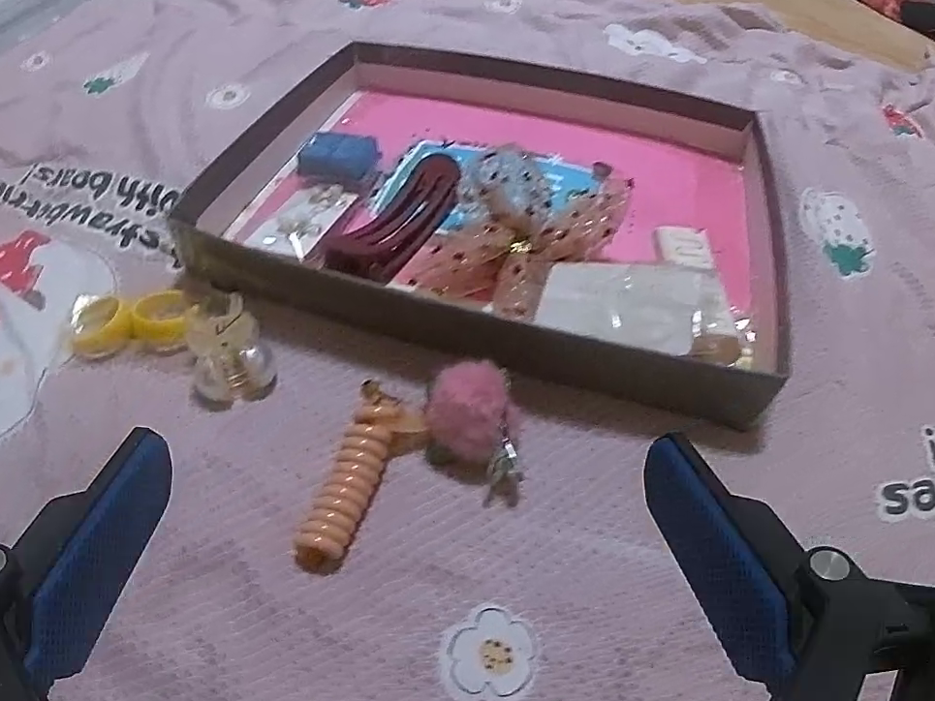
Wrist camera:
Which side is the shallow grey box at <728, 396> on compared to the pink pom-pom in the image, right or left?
right
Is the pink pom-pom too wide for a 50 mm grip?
no
